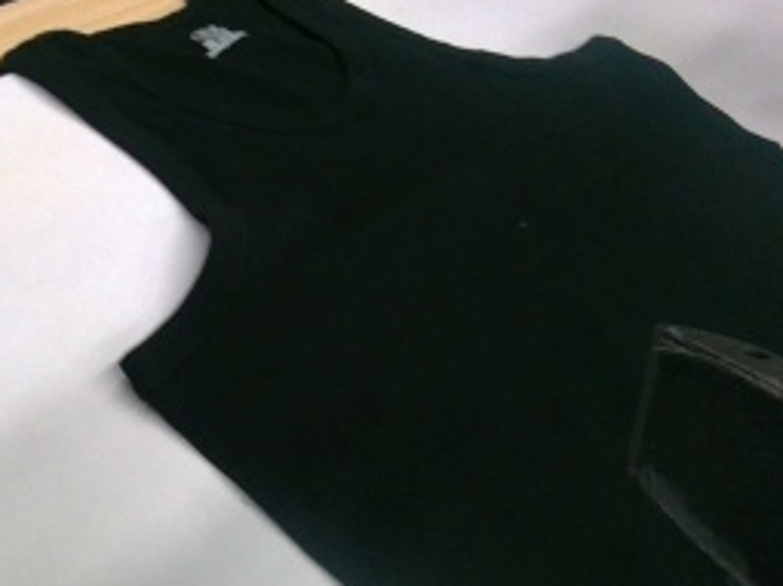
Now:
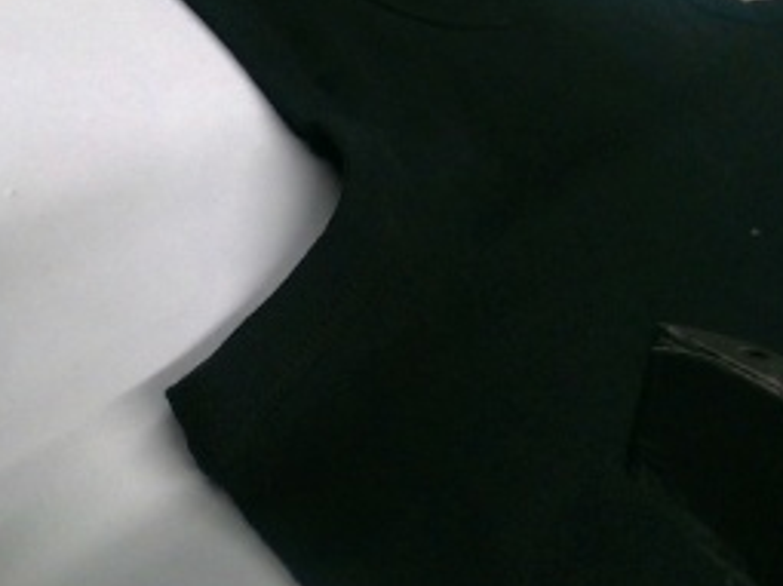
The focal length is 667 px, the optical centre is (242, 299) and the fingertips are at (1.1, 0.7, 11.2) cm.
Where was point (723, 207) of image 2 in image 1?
[497, 212]
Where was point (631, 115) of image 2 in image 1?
[431, 163]
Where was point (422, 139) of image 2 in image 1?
[272, 209]
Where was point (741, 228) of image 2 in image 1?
[511, 223]
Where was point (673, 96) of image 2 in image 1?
[470, 143]
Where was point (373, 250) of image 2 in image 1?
[231, 280]
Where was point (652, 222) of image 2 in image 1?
[437, 231]
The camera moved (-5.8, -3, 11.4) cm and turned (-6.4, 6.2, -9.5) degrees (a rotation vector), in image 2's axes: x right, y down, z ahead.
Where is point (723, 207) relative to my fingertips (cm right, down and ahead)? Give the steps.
In image 1: (497, 212)
Lens distortion: small
Corrected for the turn = (497, 212) rotated by (6.4, -6.2, 9.5) degrees = (438, 177)
Parallax in x = 438 - 723 = -285 px
Pixels from centre = 438 - 242 = 196 px
Depth = (focal length · move right - pixels from centre · move ahead) / parallax = (667 · (-5.8) - 196 · 11.4) / (-285) = (-3868.6 - 2234.4) / (-285) = -6103 / (-285) = 21.4 cm
Right of the camera ≈ 15.6 cm
Down from the camera ≈ -3.0 cm
From the fingertips = (right, down, depth) - fingertips = (15.6, -3.0, 21.4) - (1.1, 0.7, 11.2) = (14.5, -3.7, 10.2) cm
Would closing now pinch that exact spot? no
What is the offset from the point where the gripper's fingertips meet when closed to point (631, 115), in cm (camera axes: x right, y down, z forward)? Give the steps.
In image 1: (431, 163)
Lens distortion: small
Corrected for the turn = (431, 163) rotated by (6.4, -6.2, 9.5) degrees = (385, 116)
Parallax in x = 385 - 631 = -246 px
Pixels from centre = 385 - 242 = 143 px
Depth = (focal length · move right - pixels from centre · move ahead) / parallax = (667 · (-5.8) - 143 · 11.4) / (-246) = (-3868.6 - 1630.2) / (-246) = -5498.8 / (-246) = 22.4 cm
Right of the camera = (x - centre x) · depth / focal length = (631 - 242) · 22.4 / 667 = 13.1 cm
Down from the camera = (y - centre y) · depth / focal length = (115 - 299) · 22.4 / 667 = -6.2 cm
From the fingertips = (right, down, depth) - fingertips = (13.1, -6.2, 22.4) - (1.1, 0.7, 11.2) = (12.0, -6.9, 11.2) cm
Would closing now pinch that exact spot? no
